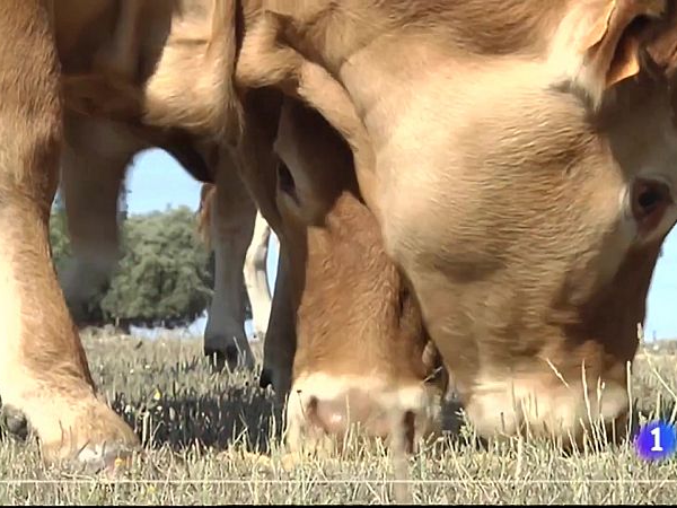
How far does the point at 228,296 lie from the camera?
25.3ft

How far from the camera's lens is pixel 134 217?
39.1 m

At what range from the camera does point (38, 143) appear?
137 inches

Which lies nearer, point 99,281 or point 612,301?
point 612,301

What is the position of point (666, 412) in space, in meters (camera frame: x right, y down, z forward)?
(1.03, 0.50, 4.80)

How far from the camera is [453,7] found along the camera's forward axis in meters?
3.66

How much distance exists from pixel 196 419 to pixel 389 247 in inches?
34.3

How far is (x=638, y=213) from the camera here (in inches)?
142

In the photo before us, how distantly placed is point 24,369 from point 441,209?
1041 mm

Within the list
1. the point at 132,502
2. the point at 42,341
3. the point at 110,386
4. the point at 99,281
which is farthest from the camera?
the point at 99,281

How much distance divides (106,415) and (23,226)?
0.49 m

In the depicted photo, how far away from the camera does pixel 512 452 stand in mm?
3511

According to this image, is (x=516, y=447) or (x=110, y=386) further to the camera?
(x=110, y=386)

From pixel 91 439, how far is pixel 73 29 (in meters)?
1.15

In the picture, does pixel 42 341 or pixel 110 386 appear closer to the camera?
pixel 42 341

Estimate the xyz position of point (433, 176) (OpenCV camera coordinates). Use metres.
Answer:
(0.23, -0.18, 3.62)

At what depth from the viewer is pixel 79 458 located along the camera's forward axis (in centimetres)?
316

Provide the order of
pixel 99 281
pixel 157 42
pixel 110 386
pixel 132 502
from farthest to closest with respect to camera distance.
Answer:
1. pixel 99 281
2. pixel 110 386
3. pixel 157 42
4. pixel 132 502

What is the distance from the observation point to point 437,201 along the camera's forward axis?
3629 mm

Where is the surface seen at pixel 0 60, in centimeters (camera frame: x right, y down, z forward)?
(-77, -44, 345)

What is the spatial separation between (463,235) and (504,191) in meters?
0.15

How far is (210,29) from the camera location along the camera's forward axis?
3933 millimetres

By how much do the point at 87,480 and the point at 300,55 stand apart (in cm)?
151
